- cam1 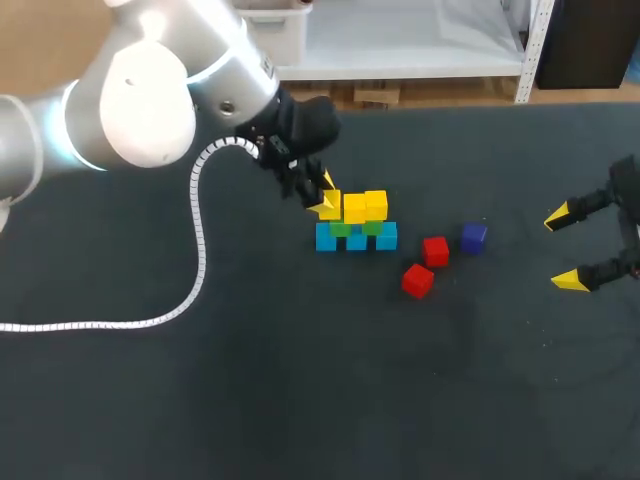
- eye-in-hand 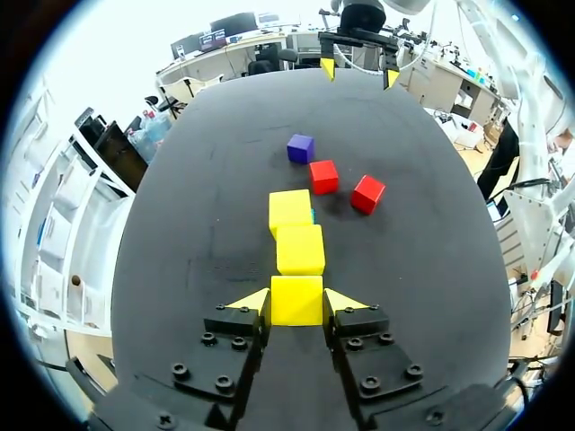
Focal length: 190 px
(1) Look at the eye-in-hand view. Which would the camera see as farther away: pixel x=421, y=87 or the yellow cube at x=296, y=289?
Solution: pixel x=421, y=87
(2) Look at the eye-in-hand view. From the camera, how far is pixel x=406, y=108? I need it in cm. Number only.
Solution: 34.9
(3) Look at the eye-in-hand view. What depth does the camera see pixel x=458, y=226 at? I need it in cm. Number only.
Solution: 20.8
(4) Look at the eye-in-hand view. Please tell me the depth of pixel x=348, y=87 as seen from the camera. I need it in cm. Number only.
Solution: 39.8
